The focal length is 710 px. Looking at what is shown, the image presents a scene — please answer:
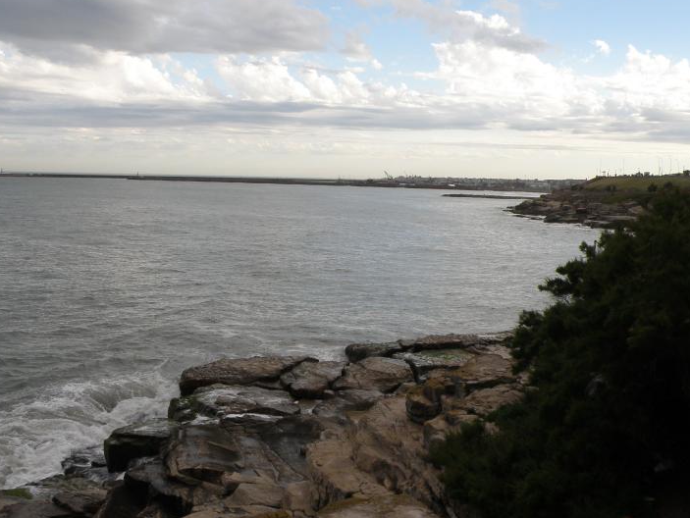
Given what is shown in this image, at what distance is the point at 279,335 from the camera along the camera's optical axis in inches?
1128

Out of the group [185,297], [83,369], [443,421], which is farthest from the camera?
[185,297]

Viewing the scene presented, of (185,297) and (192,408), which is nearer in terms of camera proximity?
(192,408)

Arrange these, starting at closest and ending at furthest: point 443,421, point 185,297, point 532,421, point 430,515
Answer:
1. point 430,515
2. point 532,421
3. point 443,421
4. point 185,297

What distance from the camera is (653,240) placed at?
9.95 metres

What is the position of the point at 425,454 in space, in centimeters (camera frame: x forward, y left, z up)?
(1257, -143, -346)

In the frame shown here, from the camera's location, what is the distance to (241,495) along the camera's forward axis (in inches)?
468

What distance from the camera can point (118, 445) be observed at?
1572 cm

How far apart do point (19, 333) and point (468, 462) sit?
73.5ft

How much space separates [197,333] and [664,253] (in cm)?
2195

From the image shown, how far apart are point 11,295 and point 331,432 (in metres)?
24.9

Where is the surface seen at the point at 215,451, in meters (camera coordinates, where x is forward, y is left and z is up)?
(14.40, 2.59, -3.87)

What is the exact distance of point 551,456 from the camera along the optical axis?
962cm

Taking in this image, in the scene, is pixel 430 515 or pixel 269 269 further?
pixel 269 269

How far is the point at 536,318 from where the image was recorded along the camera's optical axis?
14.2m

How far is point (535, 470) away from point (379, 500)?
215cm

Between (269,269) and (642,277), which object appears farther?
(269,269)

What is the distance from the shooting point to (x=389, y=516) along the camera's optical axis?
9.12 metres

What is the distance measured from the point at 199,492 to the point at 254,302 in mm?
22621

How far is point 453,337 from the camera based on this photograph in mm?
24976

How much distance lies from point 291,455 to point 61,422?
698 cm

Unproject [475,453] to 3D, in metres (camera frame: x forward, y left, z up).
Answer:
(10.91, -2.01, -3.00)

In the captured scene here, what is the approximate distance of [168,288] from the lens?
127 ft
